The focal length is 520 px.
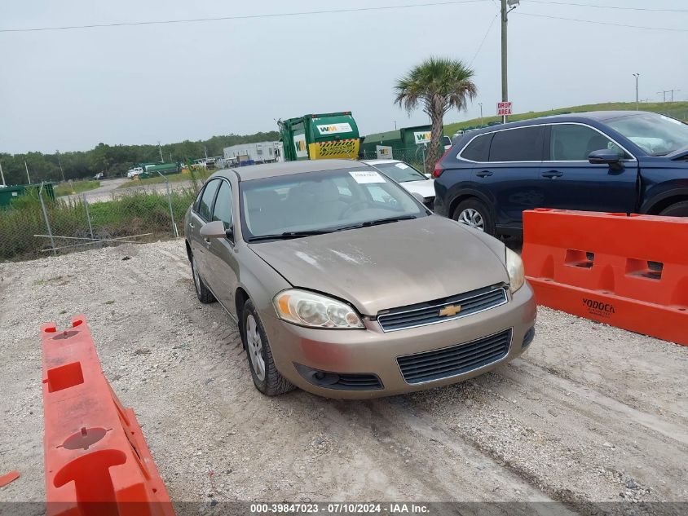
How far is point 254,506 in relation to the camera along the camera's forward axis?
8.85ft

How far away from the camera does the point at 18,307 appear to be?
7563 mm

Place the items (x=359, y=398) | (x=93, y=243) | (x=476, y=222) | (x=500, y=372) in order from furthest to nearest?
1. (x=93, y=243)
2. (x=476, y=222)
3. (x=500, y=372)
4. (x=359, y=398)

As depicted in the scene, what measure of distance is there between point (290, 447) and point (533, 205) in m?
4.72

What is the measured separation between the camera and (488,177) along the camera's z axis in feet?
23.2

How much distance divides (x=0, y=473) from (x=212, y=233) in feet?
6.92

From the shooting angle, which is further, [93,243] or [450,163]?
[93,243]

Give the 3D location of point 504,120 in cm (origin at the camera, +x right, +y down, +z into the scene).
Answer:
(591, -508, 1930)

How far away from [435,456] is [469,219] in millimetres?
5045

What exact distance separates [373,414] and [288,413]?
58cm

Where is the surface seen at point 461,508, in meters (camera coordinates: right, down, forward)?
(0.58, 1.22, 2.56)

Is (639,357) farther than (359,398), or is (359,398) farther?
(639,357)

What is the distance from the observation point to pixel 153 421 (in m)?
3.71

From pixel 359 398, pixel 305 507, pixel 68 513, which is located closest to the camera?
pixel 68 513

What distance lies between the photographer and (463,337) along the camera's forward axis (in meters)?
3.11

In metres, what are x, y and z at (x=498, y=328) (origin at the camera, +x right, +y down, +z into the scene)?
(0.96, 0.44, 3.25)

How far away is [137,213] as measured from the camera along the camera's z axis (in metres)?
14.5

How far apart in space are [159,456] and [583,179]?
17.2ft

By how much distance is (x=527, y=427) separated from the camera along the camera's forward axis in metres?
3.19

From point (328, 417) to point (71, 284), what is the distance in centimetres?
696

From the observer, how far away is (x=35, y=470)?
10.6 ft

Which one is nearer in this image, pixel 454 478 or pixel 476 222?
pixel 454 478

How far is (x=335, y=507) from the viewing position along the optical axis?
2.63m
